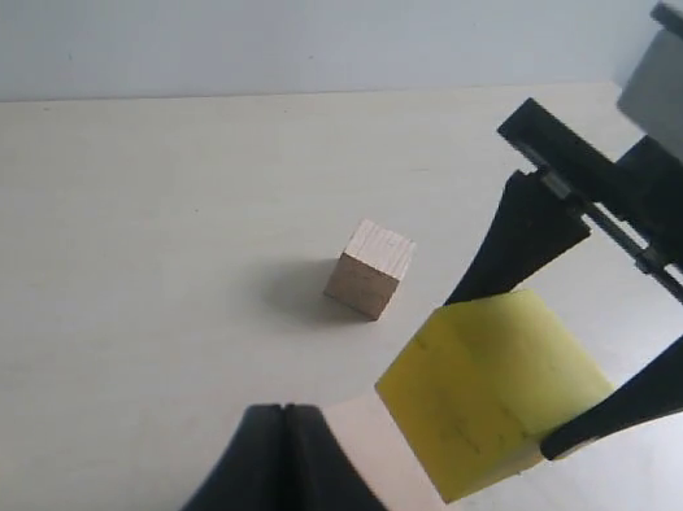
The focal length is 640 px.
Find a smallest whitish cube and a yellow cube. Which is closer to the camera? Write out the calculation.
Smallest whitish cube: pixel (375, 260), depth ≈ 47.9 cm
Yellow cube: pixel (494, 372), depth ≈ 24.3 cm
Comparison: 24.3 < 47.9
Closer to the camera: yellow cube
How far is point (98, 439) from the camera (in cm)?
38.7
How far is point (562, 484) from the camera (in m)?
0.45
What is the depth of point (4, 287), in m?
0.44
